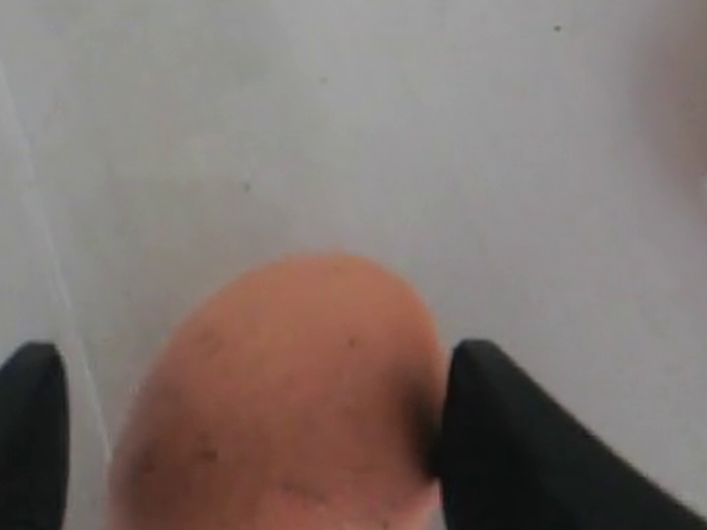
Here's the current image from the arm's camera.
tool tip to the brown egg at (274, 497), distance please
It measures 1.3 centimeters.
